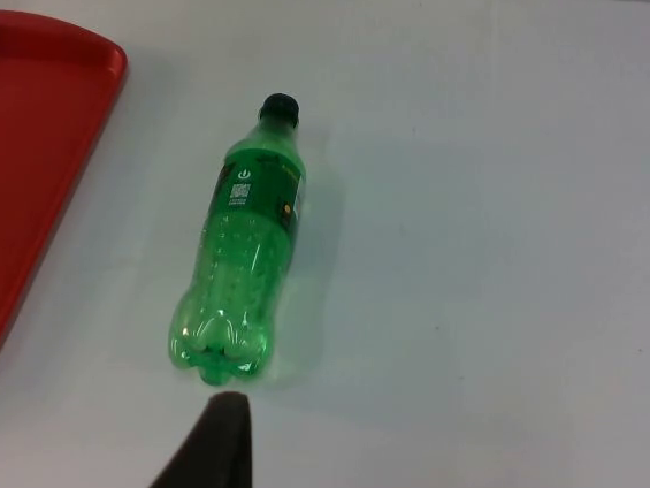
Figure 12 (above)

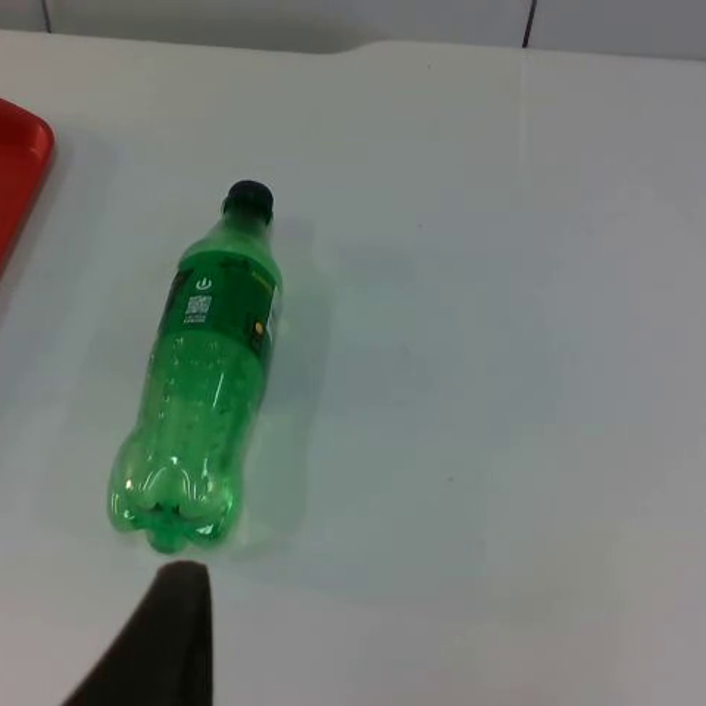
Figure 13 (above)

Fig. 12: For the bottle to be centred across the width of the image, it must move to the right.
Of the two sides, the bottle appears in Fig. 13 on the left.
